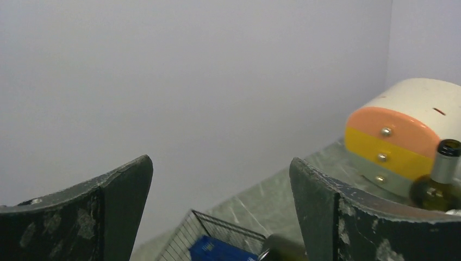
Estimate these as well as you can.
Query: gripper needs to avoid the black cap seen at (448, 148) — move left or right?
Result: left
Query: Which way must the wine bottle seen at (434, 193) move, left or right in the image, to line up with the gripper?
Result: left
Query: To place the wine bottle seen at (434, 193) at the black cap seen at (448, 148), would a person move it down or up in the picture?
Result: up
